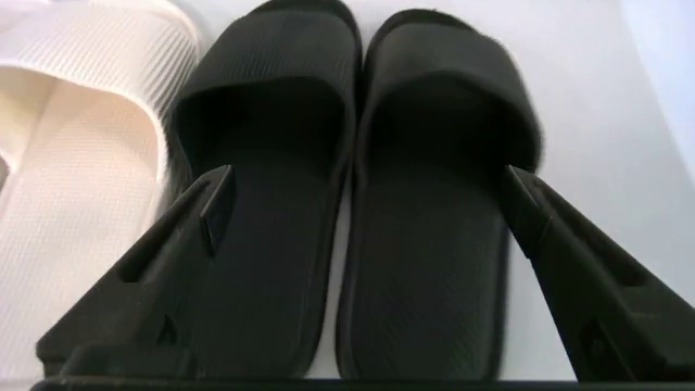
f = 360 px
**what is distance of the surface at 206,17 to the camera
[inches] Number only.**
11.1

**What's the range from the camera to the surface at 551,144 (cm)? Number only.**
24.8

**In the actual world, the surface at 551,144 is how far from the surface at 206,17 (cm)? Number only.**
28.0

